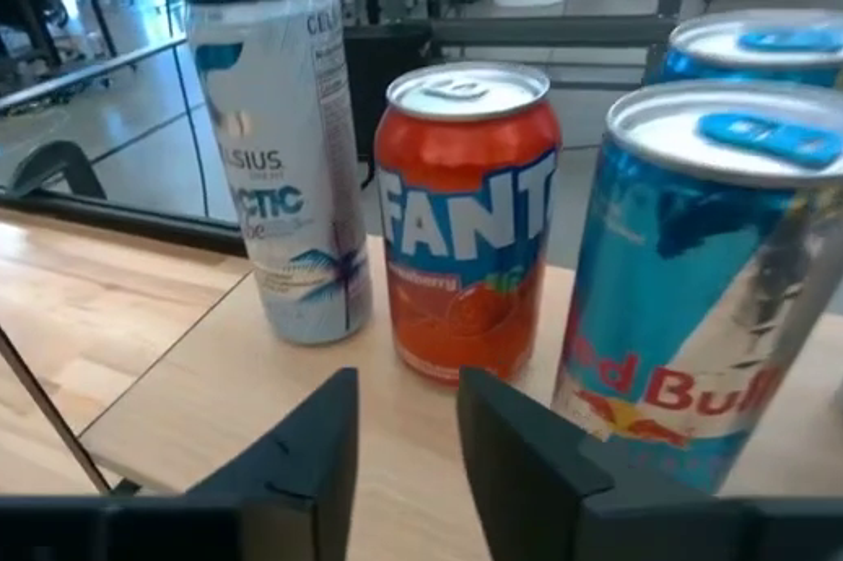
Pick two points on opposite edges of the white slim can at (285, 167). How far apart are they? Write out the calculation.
Physical size ≈ 5.4 cm
Edge pixels: (226, 176), (355, 158)
Size in pixels = √((355 − 226)² + (176 − 158)²) = 130 px
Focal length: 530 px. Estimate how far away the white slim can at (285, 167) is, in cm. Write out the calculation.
Distance = focal length × physical size / size in pixels = 530 × 5.4 / 130 = 22.0 cm
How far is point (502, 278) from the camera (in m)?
0.194
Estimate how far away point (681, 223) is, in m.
0.105
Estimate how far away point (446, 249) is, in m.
0.186
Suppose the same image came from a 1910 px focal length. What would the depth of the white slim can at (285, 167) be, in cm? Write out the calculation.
Distance = focal length × physical size / size in pixels = 1910 × 5.4 / 130 = 79.3 cm
